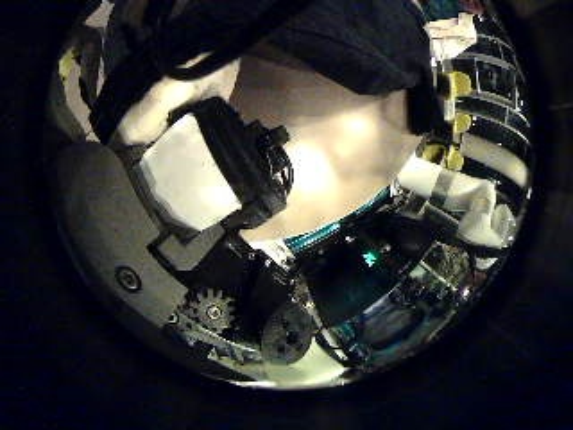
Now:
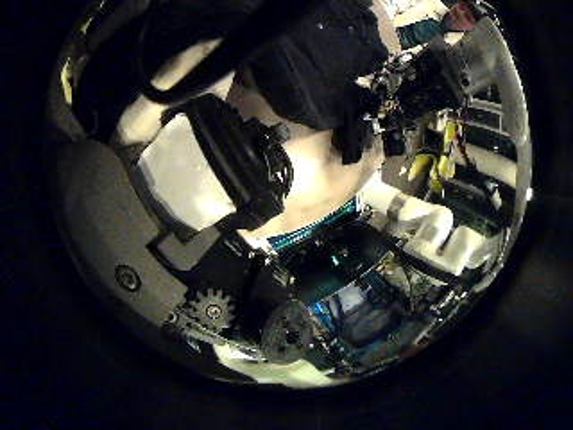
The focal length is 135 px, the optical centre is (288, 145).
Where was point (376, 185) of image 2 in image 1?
[415, 166]
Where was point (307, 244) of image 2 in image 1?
[330, 242]
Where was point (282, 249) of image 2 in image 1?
[300, 250]
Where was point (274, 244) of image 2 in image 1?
[291, 244]
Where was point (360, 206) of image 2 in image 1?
[397, 193]
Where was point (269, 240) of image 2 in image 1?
[286, 241]
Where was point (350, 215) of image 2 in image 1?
[382, 203]
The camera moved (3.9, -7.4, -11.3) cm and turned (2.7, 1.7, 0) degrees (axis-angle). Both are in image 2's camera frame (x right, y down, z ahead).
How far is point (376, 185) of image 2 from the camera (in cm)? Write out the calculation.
Same point in image 1: (415, 166)
Lens distortion: too large to triangulate
Depth by eye ≈ 39.3 cm
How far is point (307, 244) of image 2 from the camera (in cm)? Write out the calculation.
Same point in image 1: (330, 242)
Lens distortion: too large to triangulate
Depth by eye ≈ 39.6 cm
